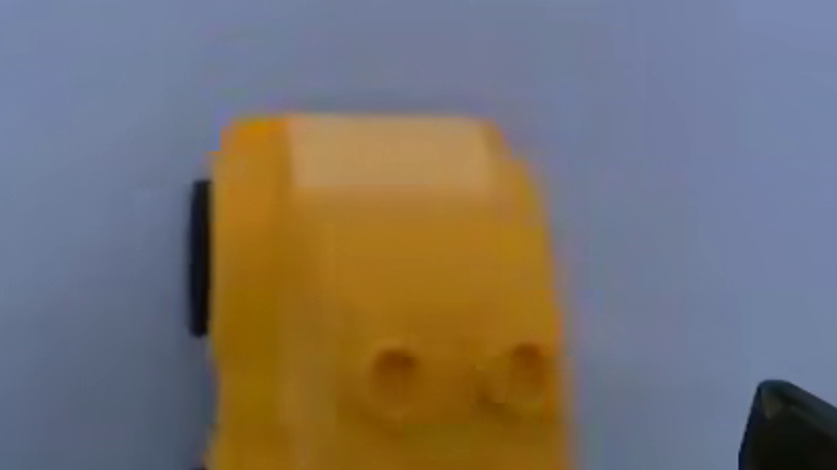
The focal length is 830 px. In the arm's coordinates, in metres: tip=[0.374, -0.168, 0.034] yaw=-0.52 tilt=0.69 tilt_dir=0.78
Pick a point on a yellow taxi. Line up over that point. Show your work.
Yellow taxi: at (389, 397)
Where the gripper would land: (313, 412)
Offset right in the picture ≈ 0.010 m
Offset up in the picture ≈ 0.002 m
Picture right, in the arm's axes = (cos(yaw), sin(yaw)) = (cos(-0.52), sin(-0.52)) = (0.868, -0.497)
Picture up, in the arm's axes = (-sin(yaw), cos(yaw)) = (0.497, 0.868)
Move = offset right × picture right + offset up × picture up = 0.010 × (0.868, -0.497) + 0.002 × (0.497, 0.868) = (0.010, -0.003) m
Goal = tip + move = (0.374, -0.168) + (0.010, -0.003) = (0.384, -0.171) m
Distance to move = √(0.010² + (-0.003)²) = 0.010 m
Lined up before moving (within 0.02 m)? 0.010 < 0.02, so yes
